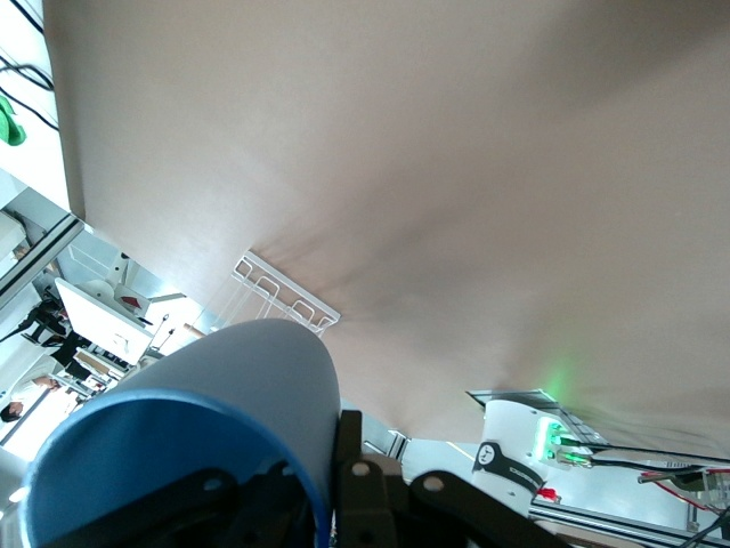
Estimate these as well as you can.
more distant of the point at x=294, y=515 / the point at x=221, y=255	point at x=221, y=255
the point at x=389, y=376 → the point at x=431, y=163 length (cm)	68.5
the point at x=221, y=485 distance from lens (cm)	10.9
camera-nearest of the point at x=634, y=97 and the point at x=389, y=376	point at x=634, y=97
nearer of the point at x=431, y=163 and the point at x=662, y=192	point at x=662, y=192
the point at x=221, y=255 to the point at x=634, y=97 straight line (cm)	78.5
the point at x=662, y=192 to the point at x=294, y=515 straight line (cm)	42.1
